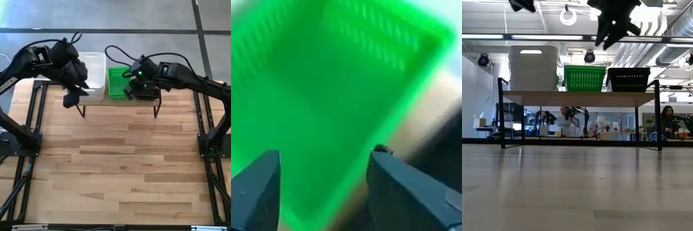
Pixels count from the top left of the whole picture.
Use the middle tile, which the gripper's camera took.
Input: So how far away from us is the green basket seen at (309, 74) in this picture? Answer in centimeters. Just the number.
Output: 26
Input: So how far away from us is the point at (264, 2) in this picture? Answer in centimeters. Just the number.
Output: 22
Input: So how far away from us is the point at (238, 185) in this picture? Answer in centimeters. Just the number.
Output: 7
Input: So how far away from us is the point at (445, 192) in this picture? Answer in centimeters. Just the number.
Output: 8
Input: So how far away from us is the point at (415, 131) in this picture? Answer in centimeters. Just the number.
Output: 27
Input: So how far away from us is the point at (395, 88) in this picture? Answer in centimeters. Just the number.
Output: 26
